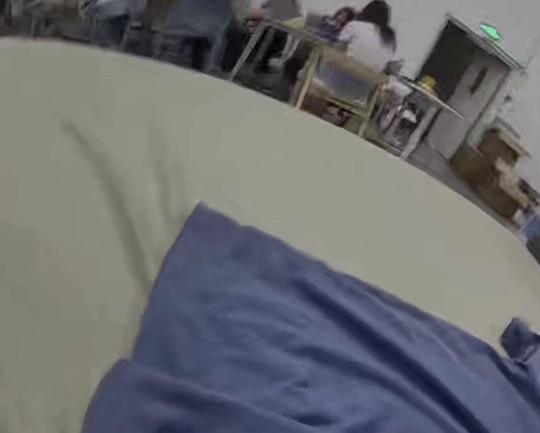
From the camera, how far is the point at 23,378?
18.4 cm

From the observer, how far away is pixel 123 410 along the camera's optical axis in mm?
191

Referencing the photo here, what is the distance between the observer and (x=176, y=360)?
9.60 inches

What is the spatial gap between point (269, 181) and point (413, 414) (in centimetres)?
40.9

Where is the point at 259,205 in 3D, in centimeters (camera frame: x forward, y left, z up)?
(51.0, 1.4, 1.6)

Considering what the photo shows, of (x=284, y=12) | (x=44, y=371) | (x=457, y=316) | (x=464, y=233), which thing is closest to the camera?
(x=44, y=371)

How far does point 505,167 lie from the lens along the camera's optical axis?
518.2cm

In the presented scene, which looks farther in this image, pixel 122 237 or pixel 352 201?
pixel 352 201

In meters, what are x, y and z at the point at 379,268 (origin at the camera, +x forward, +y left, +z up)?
(0.513, -0.160, -0.069)

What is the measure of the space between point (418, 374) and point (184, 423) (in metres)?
0.26

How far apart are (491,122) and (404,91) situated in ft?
12.50

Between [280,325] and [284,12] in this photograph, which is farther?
[284,12]

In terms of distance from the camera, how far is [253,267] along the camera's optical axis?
37.0cm

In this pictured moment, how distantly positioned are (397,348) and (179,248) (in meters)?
0.25

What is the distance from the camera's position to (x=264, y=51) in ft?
13.00

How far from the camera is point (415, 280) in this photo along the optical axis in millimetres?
535

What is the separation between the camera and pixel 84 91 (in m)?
0.68

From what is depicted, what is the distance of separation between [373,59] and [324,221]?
7.606ft

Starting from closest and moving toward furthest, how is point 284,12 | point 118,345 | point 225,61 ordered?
1. point 118,345
2. point 225,61
3. point 284,12

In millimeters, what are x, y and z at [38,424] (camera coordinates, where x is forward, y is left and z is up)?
(164, 144, -121)

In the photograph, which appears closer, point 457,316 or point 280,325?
point 280,325

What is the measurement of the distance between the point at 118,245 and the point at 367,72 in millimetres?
2530

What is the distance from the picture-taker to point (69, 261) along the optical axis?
288mm
